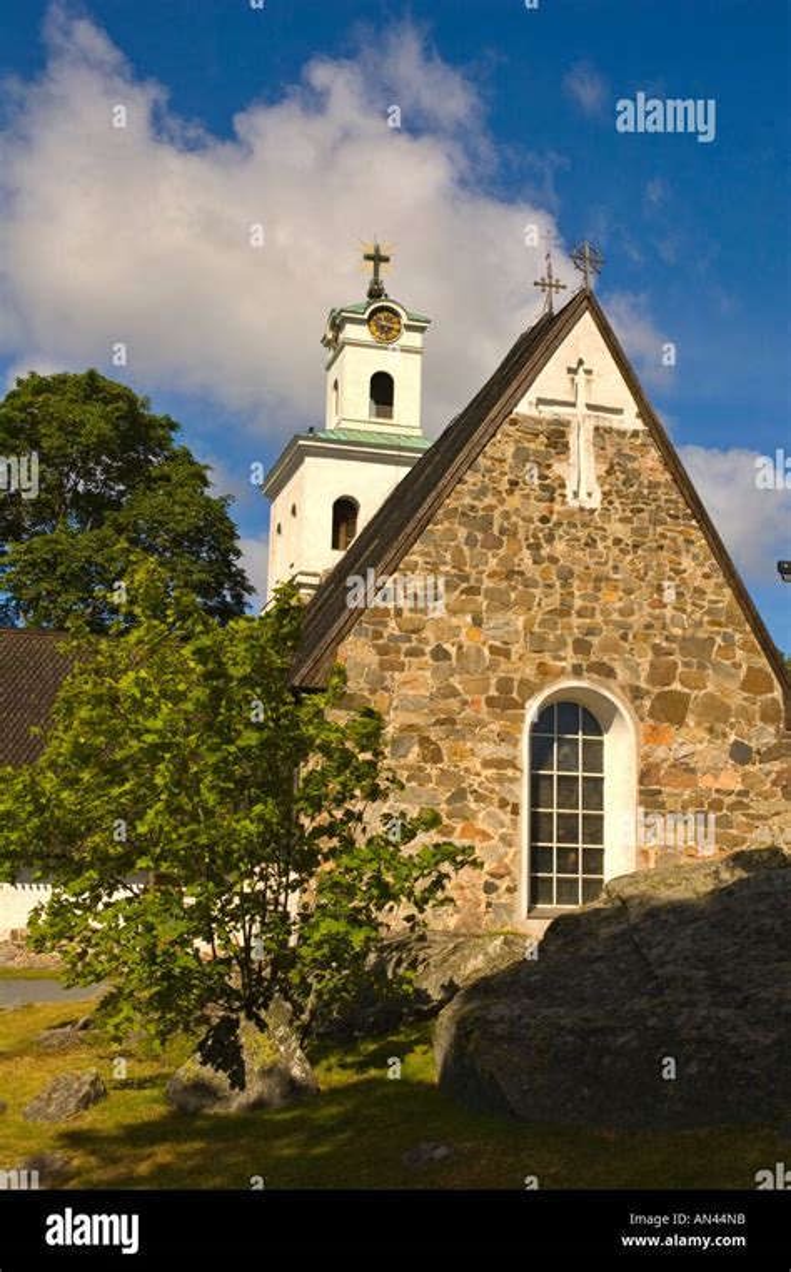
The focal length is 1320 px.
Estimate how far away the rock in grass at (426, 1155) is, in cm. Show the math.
Edges: (403, 1158), (454, 1150)
Real size ~ 35.2 cm
Apparent size = sqrt((454 - 403)**2 + (1158 - 1150)**2) = 52 px
Distance = focal length * real size / apparent size = 1320 * 35.2 / 52 = 893.5 cm
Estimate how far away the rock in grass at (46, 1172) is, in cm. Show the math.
Edges: (24, 1168), (72, 1168)
Real size ~ 35.2 cm
Apparent size = 72 - 24 = 48 px
Distance = focal length * real size / apparent size = 1320 * 35.2 / 48 = 968.0 cm
